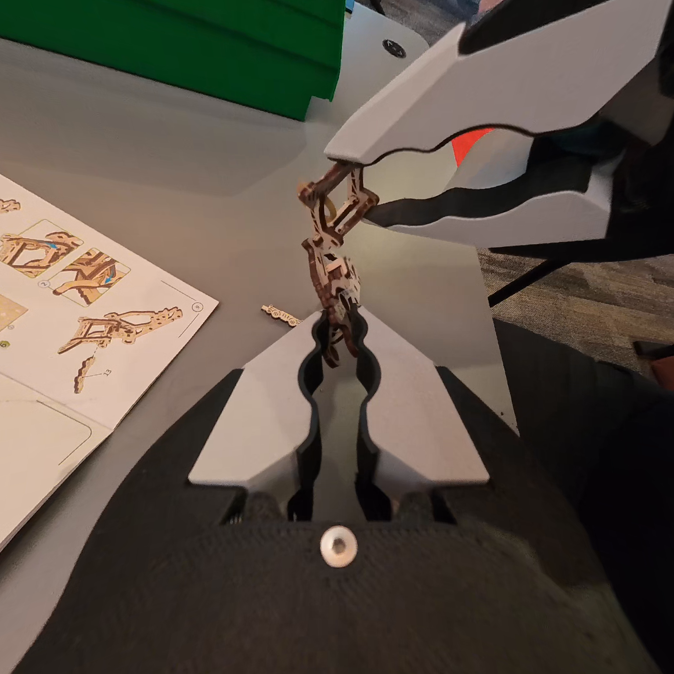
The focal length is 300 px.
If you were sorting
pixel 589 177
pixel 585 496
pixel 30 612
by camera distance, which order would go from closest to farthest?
1. pixel 589 177
2. pixel 30 612
3. pixel 585 496

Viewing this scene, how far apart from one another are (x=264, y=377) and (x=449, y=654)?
71 mm

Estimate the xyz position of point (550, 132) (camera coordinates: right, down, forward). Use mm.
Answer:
(61, -59, 85)

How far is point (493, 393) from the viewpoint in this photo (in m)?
0.24

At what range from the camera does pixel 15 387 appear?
0.14 metres

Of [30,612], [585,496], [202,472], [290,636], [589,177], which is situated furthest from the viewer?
[585,496]

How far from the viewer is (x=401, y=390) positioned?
0.09m

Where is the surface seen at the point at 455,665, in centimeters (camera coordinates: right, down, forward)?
(1.5, 4.2, 3.7)

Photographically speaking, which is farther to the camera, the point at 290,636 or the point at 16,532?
the point at 16,532

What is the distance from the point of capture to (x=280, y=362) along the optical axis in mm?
97

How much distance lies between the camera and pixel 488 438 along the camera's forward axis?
71 mm

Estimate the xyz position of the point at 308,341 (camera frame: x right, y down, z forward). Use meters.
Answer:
(-0.011, 0.002, 0.108)

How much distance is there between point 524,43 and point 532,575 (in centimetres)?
11.2

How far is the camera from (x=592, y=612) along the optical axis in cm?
4.4

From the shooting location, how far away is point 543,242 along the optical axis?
11.8 cm

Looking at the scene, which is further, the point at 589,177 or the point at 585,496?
the point at 585,496

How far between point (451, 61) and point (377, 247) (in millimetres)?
175

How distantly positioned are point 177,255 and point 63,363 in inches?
3.40

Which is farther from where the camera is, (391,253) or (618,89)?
(391,253)

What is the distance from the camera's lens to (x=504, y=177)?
0.395 ft

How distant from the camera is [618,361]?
57.48 inches

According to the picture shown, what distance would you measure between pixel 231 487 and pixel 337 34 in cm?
29.6

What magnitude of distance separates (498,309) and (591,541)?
1.25 metres
